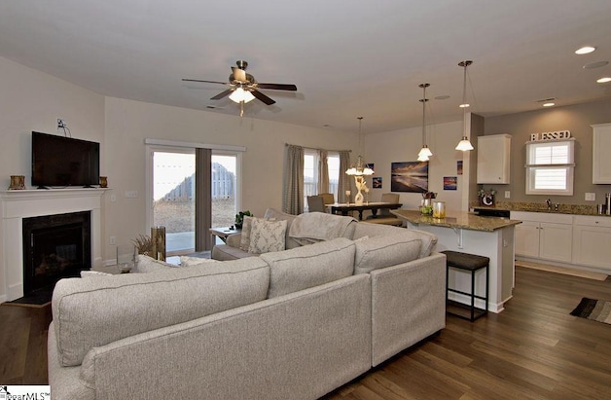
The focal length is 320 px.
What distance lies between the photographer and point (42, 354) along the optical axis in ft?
8.65

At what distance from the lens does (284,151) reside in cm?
749

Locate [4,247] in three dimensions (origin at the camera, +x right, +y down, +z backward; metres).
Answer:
(-3.48, 0.55, -3.75)

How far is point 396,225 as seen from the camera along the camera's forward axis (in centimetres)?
666

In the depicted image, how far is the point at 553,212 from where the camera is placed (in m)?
5.44

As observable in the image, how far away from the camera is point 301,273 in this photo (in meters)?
1.96

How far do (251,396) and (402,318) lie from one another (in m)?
1.31

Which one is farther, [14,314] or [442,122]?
[442,122]

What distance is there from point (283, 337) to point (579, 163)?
6.19m

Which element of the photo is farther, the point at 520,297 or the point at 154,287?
the point at 520,297

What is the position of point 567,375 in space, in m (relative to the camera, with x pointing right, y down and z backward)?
(1.91, 1.28, -2.37)

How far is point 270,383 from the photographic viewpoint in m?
1.77

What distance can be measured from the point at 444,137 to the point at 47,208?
746cm

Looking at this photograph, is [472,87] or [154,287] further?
[472,87]

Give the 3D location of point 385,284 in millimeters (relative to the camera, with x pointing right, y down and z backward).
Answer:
(582, 614, -2356)

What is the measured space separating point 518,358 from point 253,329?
7.35 feet

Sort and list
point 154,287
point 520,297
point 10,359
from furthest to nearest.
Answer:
point 520,297 > point 10,359 > point 154,287

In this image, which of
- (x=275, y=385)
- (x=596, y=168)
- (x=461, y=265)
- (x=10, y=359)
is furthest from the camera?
(x=596, y=168)

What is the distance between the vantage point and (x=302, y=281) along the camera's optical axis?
1.98m

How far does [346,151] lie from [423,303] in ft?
21.0

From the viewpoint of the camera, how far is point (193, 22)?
286cm

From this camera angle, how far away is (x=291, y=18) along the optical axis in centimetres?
277

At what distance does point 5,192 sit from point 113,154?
1.82 metres
